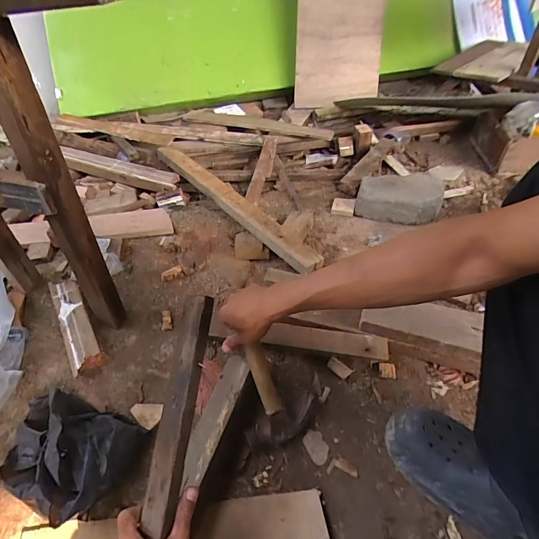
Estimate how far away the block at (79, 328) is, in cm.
79.2
